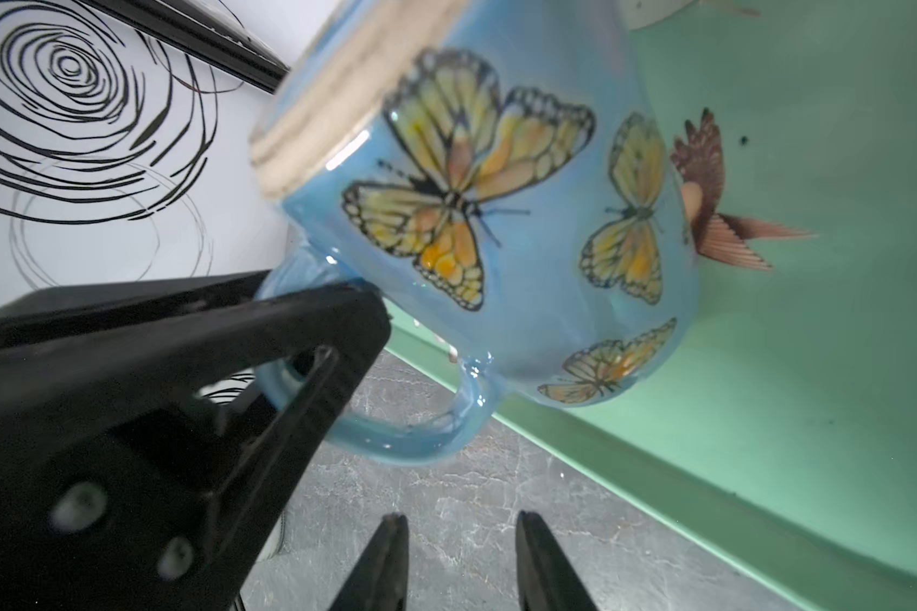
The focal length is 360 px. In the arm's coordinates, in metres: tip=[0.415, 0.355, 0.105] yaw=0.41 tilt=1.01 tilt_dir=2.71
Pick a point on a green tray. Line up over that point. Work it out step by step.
Green tray: at (803, 443)
Spot straight below the gripper: (597, 492)
Gap right in the picture ≈ 0.061 m
Gap up in the picture ≈ 0.020 m
Picture right, in the arm's axes = (cos(yaw), sin(yaw)) = (cos(0.41), sin(0.41)) = (0.917, 0.399)
Picture up, in the arm's axes = (-sin(yaw), cos(yaw)) = (-0.399, 0.917)
Move = gap right × picture right + gap up × picture up = 0.061 × (0.917, 0.399) + 0.020 × (-0.399, 0.917) = (0.048, 0.043) m
Goal = tip + move = (0.415, 0.355) + (0.048, 0.043) = (0.463, 0.398) m
Length of the move = √(0.048² + 0.043²) = 0.064 m
Lined up before moving (within 0.02 m)? 0.064 ≥ 0.02, so no
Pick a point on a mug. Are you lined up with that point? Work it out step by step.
Mug: at (459, 154)
Spot straight below the gripper: (597, 492)
Gap right in the picture ≈ 0.034 m, ignoring height (the point only appears left of the landing spot because of the viewpoint)
Gap up in the picture ≈ 0.068 m
Picture right, in the arm's axes = (cos(yaw), sin(yaw)) = (cos(0.41), sin(0.41)) = (0.917, 0.399)
Picture up, in the arm's axes = (-sin(yaw), cos(yaw)) = (-0.399, 0.917)
Move = gap right × picture right + gap up × picture up = 0.034 × (0.917, 0.399) + 0.068 × (-0.399, 0.917) = (0.004, 0.076) m
Goal = tip + move = (0.415, 0.355) + (0.004, 0.076) = (0.419, 0.431) m
Length of the move = √(0.004² + 0.076²) = 0.076 m
Lined up (within 0.02 m)? 0.076 ≥ 0.02, so no
